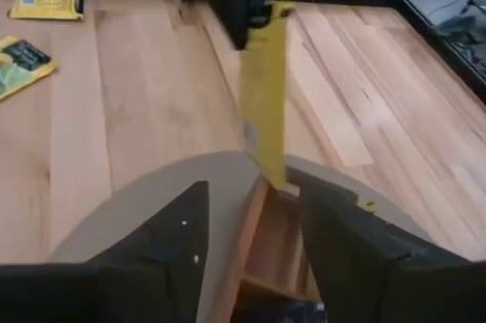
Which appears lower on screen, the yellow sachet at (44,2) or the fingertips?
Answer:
The fingertips.
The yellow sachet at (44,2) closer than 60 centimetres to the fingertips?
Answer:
Yep.
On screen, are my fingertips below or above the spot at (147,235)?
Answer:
Above.
